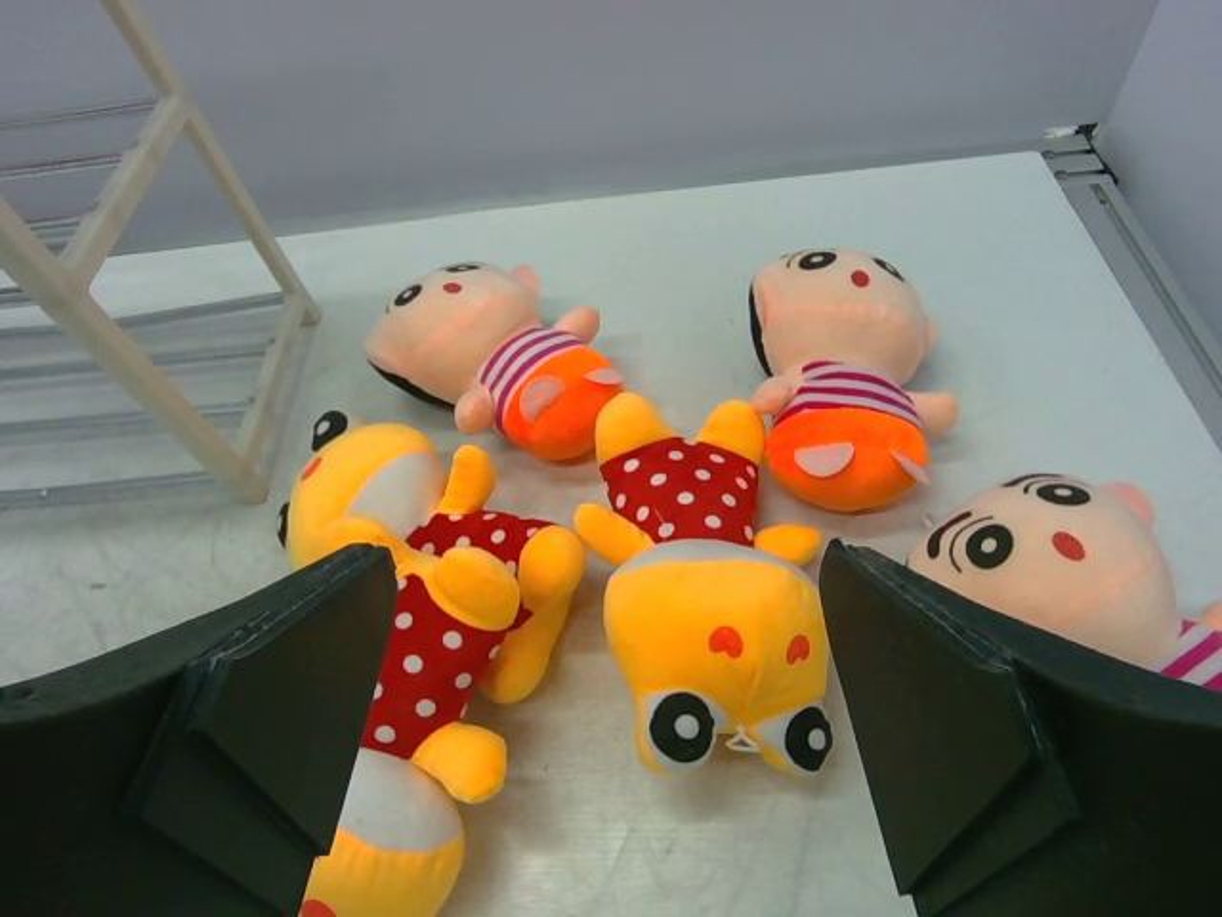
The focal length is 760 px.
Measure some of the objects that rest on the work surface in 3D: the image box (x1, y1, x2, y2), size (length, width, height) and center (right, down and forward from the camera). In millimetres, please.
1. plush boy doll: [750, 248, 959, 512]; [148, 109, 92]; [141, -39, 444] mm

